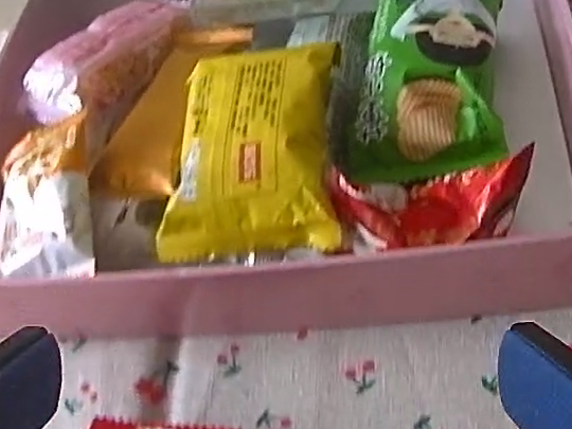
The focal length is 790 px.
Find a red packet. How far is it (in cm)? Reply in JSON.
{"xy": [464, 207], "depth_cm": 24.7}
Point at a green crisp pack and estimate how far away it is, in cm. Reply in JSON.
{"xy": [428, 120], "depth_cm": 27.2}
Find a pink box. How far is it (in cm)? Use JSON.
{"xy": [557, 254], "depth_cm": 22.7}
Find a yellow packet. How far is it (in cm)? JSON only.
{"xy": [252, 173], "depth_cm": 25.9}
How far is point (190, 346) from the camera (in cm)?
28.2
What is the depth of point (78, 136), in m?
0.299
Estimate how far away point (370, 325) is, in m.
0.267
